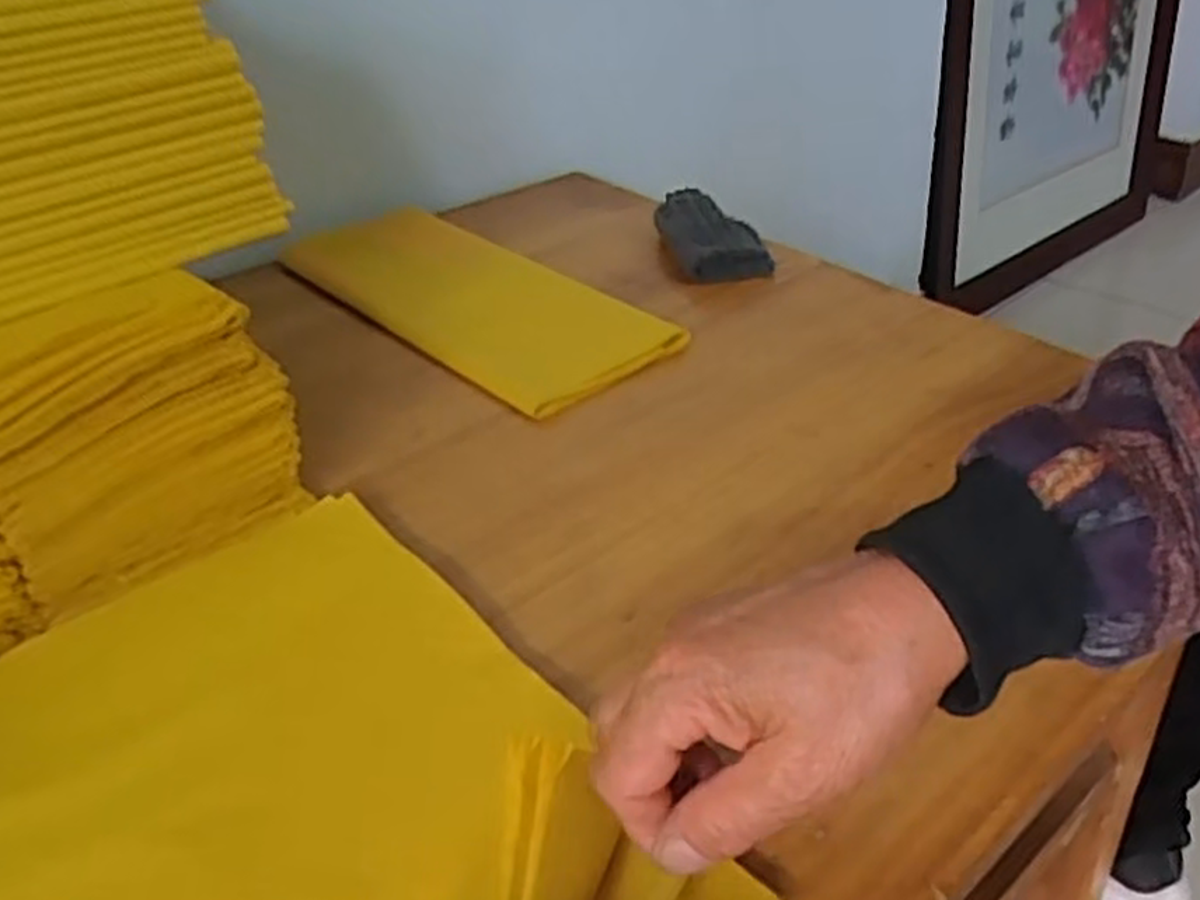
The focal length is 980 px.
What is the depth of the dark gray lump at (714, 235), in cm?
73.0
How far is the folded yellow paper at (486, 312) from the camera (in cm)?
66.6
